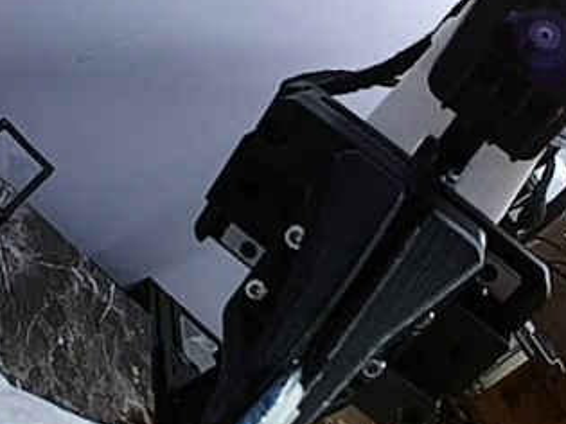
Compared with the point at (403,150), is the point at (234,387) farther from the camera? no
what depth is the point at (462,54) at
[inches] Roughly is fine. 6
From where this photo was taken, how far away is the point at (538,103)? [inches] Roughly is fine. 5
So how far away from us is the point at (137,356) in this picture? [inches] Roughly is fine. 25
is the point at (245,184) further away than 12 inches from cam no
